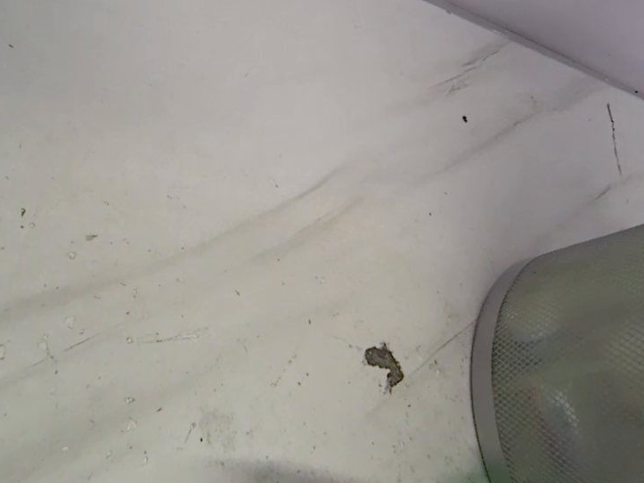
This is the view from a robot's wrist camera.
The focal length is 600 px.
In this image, the depth of point <235, 207> is roughly 343 millimetres.
The scene depth at point <595, 50> is 624 millimetres.
The depth of point <501, 289> is 457 millimetres.
